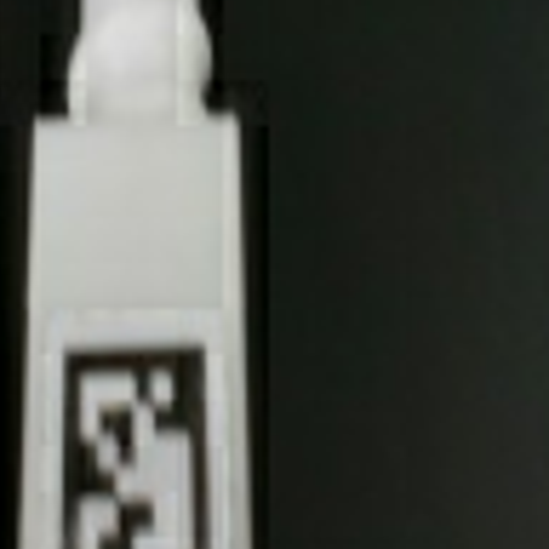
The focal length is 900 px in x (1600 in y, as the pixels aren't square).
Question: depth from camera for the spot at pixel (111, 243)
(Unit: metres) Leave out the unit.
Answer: 0.131

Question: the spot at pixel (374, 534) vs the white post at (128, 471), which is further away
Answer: spot at pixel (374, 534)

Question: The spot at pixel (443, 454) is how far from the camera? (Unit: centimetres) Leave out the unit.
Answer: 16.0

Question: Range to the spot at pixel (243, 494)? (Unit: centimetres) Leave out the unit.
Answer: 12.2

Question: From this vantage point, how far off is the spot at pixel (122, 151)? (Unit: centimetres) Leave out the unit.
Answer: 13.5

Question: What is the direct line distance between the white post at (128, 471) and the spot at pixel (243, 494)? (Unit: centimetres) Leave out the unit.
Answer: 1.6

